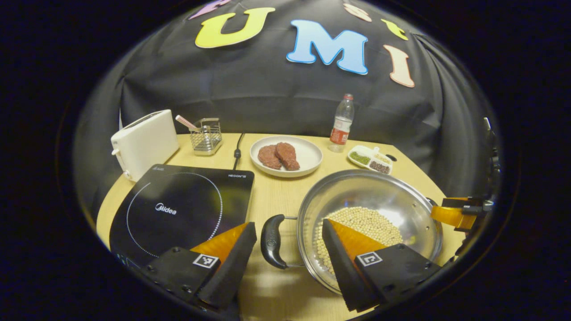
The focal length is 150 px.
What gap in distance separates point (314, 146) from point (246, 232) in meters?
0.389

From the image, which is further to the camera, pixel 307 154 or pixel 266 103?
pixel 266 103

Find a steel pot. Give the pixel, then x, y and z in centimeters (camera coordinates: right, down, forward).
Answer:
(383,196), at (21.8, 8.4, 25.2)

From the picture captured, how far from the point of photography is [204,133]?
0.385 meters

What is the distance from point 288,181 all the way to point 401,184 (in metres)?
0.273

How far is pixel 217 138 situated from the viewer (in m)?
0.443

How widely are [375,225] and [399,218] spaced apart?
69mm

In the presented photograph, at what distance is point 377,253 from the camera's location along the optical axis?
2.45 inches

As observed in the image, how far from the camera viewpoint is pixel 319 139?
22.88 inches

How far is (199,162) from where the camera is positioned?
0.379m

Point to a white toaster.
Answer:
(145, 140)

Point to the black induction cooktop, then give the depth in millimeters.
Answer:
(178, 205), 175 millimeters

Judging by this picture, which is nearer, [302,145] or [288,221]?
[288,221]

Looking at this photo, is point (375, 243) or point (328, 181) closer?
point (375, 243)

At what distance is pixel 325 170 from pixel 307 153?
100 mm

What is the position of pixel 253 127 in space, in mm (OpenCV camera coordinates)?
(-133, -171, 578)

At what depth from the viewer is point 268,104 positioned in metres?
0.523

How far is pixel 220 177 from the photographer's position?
0.826ft

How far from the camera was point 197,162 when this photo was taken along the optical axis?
37.8cm

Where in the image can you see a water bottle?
[341,122]

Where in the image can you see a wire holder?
(205, 133)

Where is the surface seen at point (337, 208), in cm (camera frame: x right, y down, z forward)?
(10.2, 10.1, 25.1)
